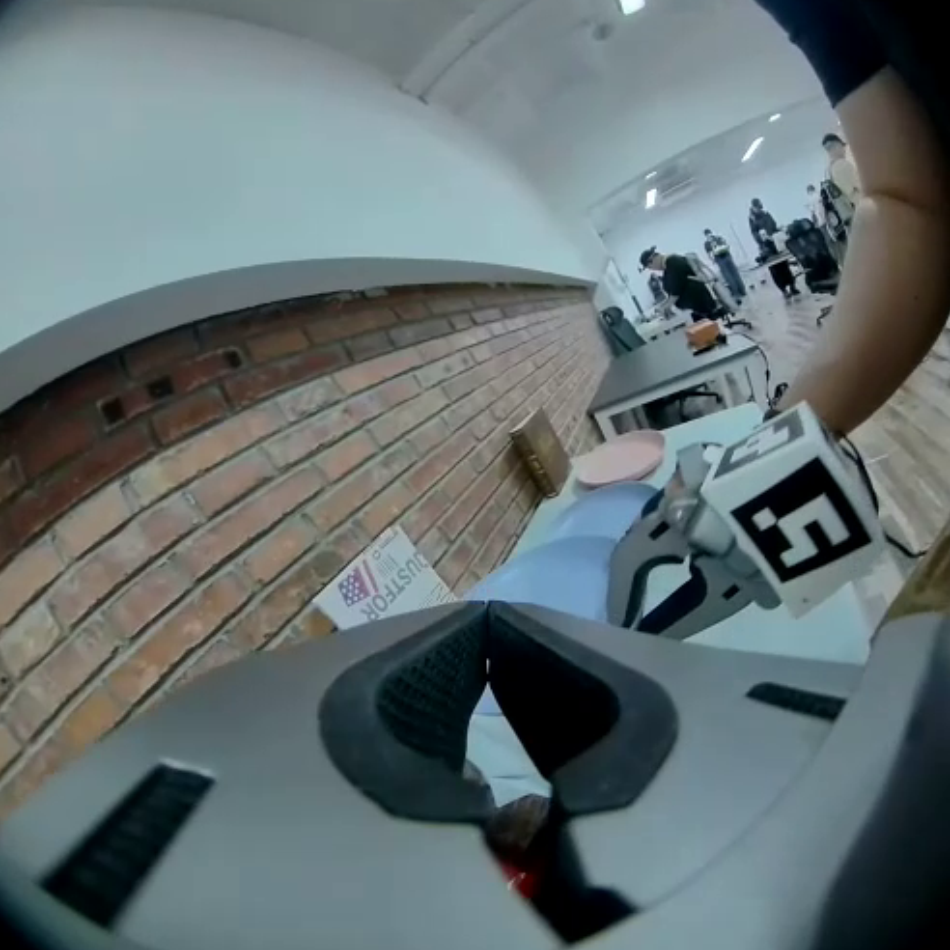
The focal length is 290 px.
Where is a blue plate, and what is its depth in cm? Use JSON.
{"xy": [605, 512], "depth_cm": 60.0}
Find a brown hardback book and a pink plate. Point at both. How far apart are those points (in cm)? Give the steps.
Brown hardback book: at (535, 439), depth ≈ 79.0 cm
Pink plate: at (630, 456), depth ≈ 74.4 cm
Offset in the image plane ≈ 26.0 cm
Depth offset = 79.0 - 74.4 = 4.6 cm
Straight-line distance = √(offset in the image plane² + depth offset²) = √(26.0² + 4.6²) = 26.4 cm
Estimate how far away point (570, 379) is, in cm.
136.3
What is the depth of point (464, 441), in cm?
69.8
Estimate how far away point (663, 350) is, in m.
1.591
